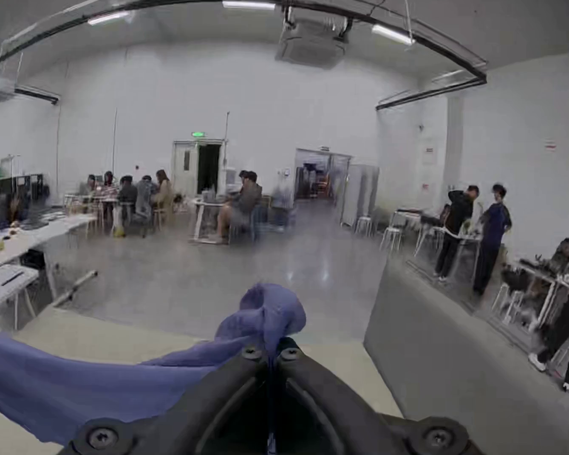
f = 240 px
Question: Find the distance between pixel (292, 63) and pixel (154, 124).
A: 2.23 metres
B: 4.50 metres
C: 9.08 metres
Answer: B

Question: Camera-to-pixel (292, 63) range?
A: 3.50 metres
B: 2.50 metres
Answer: A

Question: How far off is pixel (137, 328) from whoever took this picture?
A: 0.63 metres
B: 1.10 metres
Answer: B

